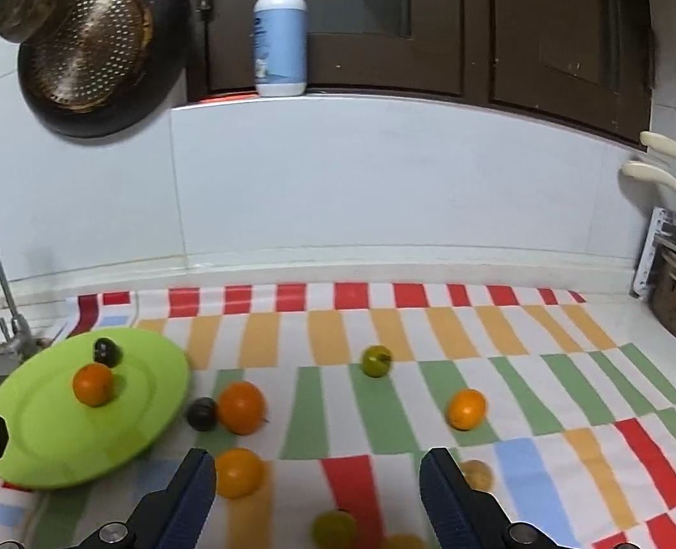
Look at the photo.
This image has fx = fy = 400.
(1) Is the point at x=467, y=458 further back in the scene than the point at x=444, y=496?
A: Yes B: No
Solution: A
(2) Give me the range from the camera to the point at x=553, y=210.
A: 195.8 centimeters B: 51.0 centimeters C: 99.9 centimeters
Solution: B
(3) What's the range from the camera to the point at x=285, y=467?
A: 41.8 centimeters B: 25.4 centimeters
Solution: B
(4) Are the camera and the point at x=453, y=352 separated by more than 70 centimeters?
A: No B: Yes
Solution: A
(5) Please report the distance between the lens and the point at x=231, y=275.
A: 16.6 centimeters B: 28.2 centimeters C: 47.7 centimeters D: 9.8 centimeters
Solution: C
(6) How far are the point at x=186, y=109 and the point at x=467, y=458 from each other?
A: 44.8 centimeters B: 89.5 centimeters
Solution: A
(7) Say the depth of the point at x=186, y=109.
A: 23.8 centimeters B: 40.4 centimeters C: 68.4 centimeters
Solution: B
(8) dist the point at x=444, y=496 to the point at x=553, y=210?
A: 53.3 centimeters B: 26.7 centimeters C: 6.7 centimeters D: 13.4 centimeters
Solution: A
